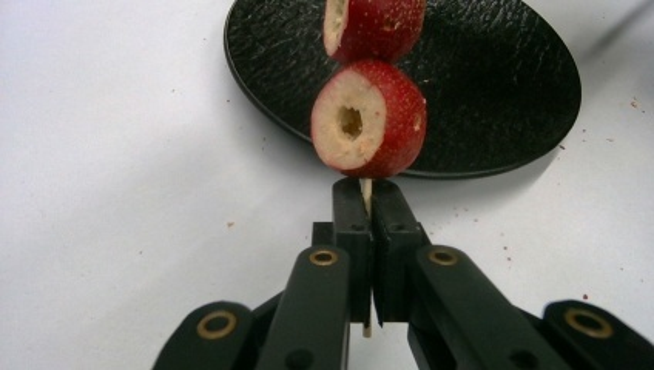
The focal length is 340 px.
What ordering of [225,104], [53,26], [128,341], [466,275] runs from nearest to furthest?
[466,275] < [128,341] < [225,104] < [53,26]

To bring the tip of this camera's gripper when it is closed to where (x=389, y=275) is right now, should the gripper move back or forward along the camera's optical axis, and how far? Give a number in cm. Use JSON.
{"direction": "back", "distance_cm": 3.8}

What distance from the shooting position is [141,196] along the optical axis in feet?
0.494

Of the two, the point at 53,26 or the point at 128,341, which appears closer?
the point at 128,341

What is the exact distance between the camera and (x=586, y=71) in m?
0.233

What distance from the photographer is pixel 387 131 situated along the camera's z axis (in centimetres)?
7.7

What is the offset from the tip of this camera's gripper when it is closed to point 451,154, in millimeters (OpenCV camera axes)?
(47, -20, 41)

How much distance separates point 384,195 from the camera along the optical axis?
9.1 cm

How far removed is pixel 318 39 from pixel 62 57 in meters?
0.152

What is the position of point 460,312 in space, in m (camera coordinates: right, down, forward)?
(0.022, 0.021, 0.054)

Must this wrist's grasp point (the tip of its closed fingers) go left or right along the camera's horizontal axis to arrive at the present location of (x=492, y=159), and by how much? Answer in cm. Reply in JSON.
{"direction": "right", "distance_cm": 6.6}

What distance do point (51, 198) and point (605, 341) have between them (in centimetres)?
19.1

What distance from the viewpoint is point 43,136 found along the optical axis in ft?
0.536

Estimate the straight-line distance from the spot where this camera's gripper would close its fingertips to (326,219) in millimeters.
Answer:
42

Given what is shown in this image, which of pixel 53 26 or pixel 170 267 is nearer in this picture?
pixel 170 267

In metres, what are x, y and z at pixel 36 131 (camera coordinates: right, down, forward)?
(-0.144, -0.026, 0.165)

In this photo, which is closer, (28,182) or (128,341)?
(128,341)

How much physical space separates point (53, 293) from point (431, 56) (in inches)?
8.97

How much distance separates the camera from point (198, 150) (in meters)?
0.167

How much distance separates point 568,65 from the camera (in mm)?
197

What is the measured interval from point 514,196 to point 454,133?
4.4 cm

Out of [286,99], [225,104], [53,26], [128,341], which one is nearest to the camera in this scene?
[128,341]

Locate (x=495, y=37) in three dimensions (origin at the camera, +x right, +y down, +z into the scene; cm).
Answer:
(11.4, -9.8, 22.2)

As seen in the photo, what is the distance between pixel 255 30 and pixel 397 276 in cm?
17.2

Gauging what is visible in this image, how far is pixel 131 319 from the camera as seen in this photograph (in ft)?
0.402

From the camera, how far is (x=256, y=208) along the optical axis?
0.500 ft

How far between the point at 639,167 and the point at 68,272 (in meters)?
0.287
